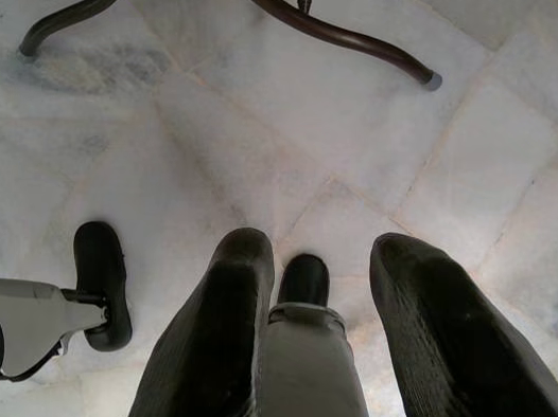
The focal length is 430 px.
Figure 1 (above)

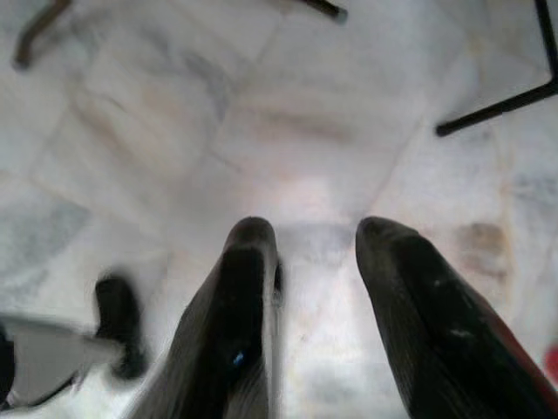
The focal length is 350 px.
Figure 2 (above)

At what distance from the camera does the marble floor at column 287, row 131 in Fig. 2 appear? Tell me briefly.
Somewhere near 668mm.
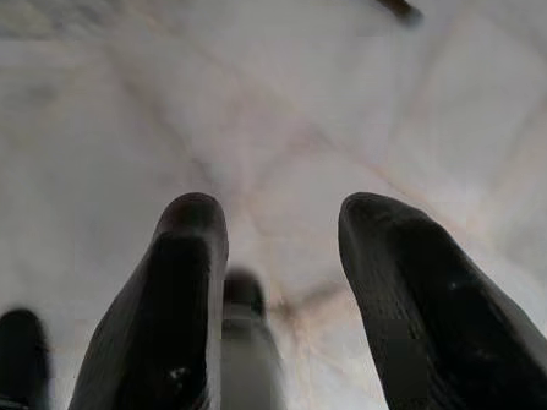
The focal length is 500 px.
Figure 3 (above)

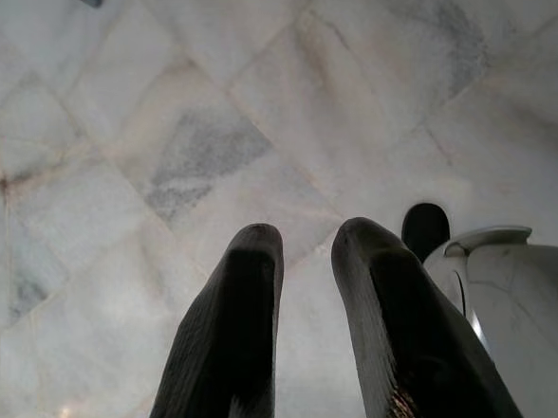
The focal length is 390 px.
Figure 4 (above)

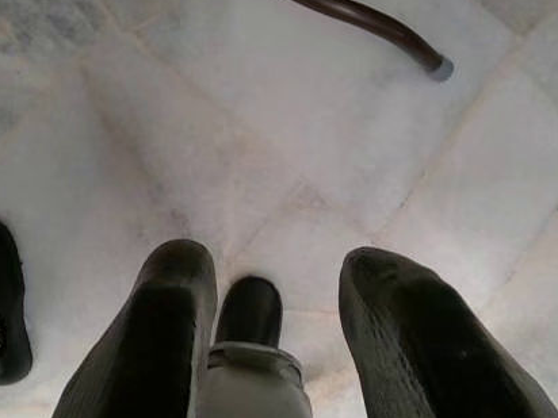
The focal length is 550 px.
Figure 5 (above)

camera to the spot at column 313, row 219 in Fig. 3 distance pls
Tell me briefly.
I'd estimate 670mm.
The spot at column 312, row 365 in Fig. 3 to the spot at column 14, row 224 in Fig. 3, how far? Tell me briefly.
Around 446mm.
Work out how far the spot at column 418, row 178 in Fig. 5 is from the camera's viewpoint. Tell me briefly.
Maybe 669mm.
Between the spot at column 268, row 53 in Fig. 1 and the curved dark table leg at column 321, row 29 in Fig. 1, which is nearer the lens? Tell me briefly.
That's the curved dark table leg at column 321, row 29 in Fig. 1.
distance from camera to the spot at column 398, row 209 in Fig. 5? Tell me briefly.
The camera is 665mm from the spot at column 398, row 209 in Fig. 5.
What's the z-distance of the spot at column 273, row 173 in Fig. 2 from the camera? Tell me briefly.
That's 664mm.
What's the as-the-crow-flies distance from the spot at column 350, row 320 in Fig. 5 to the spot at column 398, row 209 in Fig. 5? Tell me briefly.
Close to 567mm.
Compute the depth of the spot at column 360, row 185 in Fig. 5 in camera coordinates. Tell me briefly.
Approximately 664mm.
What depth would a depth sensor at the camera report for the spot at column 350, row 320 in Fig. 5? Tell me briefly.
Around 113mm.
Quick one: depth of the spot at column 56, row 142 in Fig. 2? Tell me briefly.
The depth is 675mm.
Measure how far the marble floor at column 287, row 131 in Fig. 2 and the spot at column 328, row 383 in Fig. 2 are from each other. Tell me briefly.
I get 473mm.
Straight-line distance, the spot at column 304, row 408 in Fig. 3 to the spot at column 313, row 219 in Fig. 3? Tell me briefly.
That's roughly 241mm.
